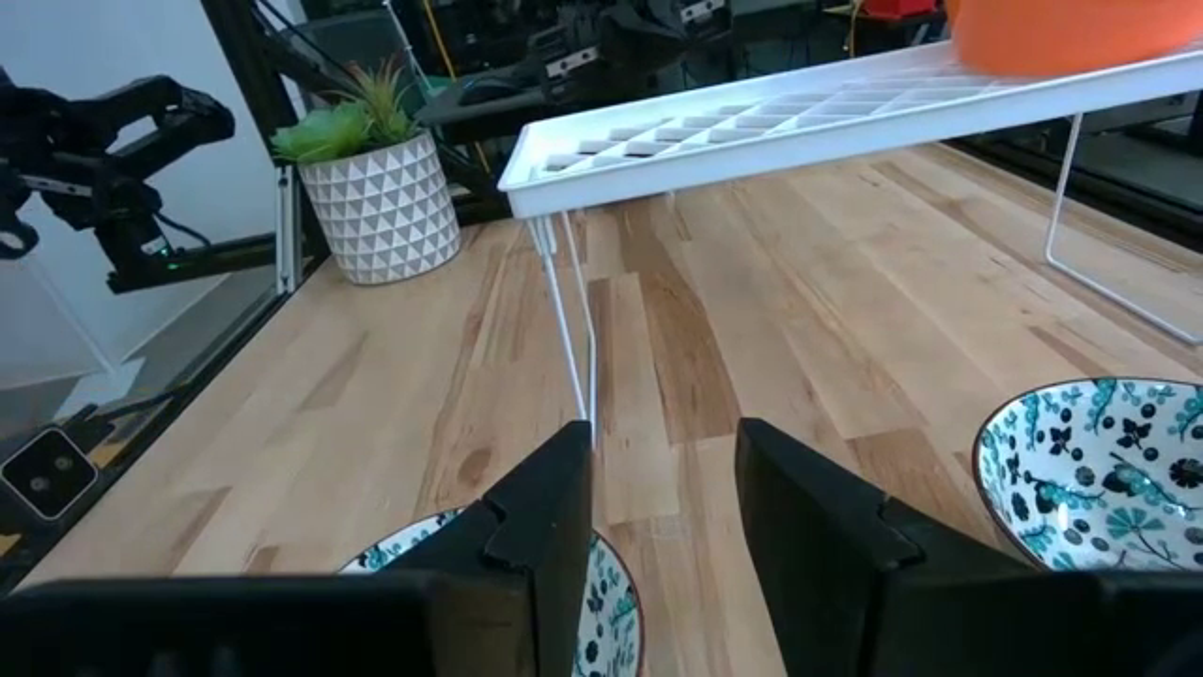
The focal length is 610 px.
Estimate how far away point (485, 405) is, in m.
0.40
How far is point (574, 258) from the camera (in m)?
0.55
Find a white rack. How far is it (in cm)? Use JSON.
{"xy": [809, 125], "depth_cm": 27.5}
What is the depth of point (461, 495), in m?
0.33
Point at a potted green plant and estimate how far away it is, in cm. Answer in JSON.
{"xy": [358, 147], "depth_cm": 58.1}
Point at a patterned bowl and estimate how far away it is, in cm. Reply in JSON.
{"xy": [1087, 450], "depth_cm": 23.3}
